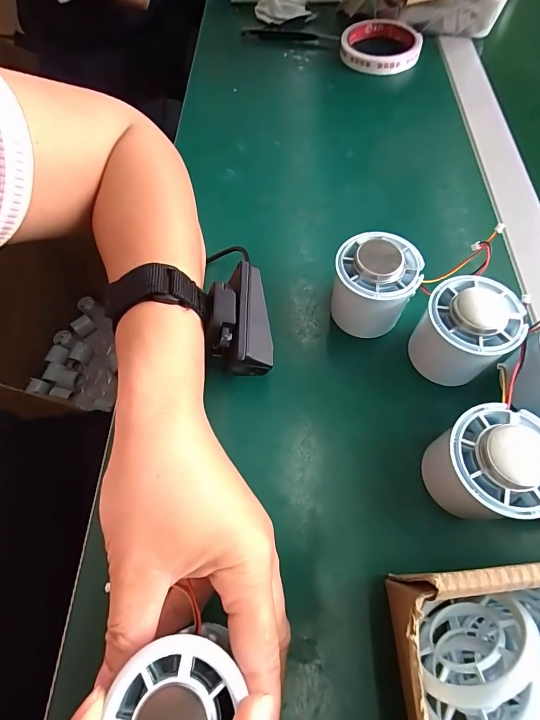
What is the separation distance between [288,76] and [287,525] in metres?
0.481

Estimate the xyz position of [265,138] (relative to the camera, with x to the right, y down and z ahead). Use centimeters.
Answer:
(-0.5, -22.9, 38.5)

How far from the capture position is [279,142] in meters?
0.371

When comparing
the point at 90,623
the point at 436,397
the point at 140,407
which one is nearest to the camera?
the point at 140,407

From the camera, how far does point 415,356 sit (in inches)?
10.25

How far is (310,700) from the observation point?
0.185 m

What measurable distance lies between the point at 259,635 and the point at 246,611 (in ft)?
0.035

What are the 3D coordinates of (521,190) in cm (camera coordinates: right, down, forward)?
(47.0, -31.7, 69.9)

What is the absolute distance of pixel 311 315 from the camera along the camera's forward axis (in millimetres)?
287

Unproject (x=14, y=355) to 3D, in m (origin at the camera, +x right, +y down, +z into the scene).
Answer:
(-0.662, -0.011, 0.966)

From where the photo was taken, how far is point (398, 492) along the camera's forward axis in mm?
227

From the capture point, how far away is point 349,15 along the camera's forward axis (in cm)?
48.6

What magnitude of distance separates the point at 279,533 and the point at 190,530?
81 mm

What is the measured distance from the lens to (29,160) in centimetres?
21.2

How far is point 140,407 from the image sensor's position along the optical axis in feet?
0.571

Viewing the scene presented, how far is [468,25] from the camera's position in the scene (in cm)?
44.6

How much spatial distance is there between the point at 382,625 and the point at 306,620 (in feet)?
0.133

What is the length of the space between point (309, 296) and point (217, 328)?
10.0 centimetres

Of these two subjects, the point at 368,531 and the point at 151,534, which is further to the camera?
the point at 368,531

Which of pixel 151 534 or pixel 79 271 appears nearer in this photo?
pixel 151 534

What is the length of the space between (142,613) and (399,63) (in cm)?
55.4

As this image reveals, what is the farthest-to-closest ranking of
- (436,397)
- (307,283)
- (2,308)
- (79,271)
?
(79,271) > (2,308) > (307,283) > (436,397)

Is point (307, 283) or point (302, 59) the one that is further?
point (302, 59)
